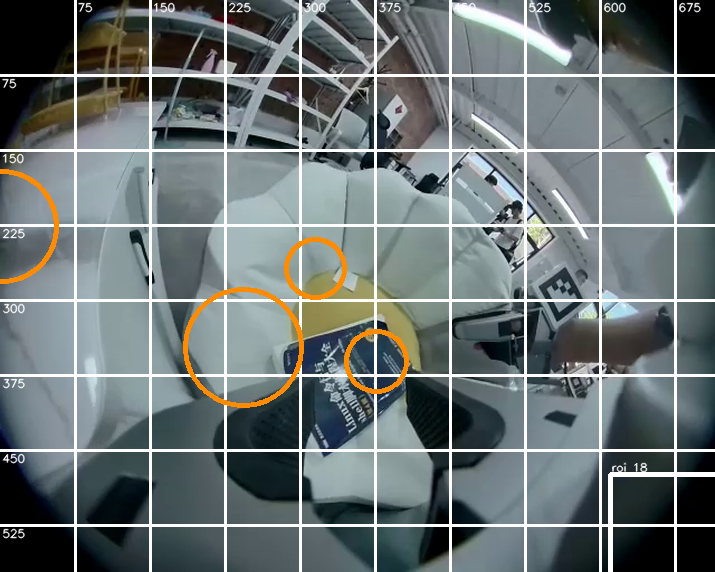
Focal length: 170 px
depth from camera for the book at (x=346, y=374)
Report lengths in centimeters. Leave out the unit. 27.3
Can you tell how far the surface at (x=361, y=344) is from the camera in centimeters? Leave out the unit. 33.1
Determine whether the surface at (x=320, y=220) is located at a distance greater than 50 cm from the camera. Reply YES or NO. NO
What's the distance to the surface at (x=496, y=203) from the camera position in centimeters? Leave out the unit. 78.7
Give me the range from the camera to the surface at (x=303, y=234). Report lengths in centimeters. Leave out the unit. 34.3
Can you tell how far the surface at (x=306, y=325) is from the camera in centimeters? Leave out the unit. 32.3
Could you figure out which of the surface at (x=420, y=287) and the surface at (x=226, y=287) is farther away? surface at (x=420, y=287)
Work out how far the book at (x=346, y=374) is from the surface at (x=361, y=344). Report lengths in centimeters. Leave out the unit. 7.3
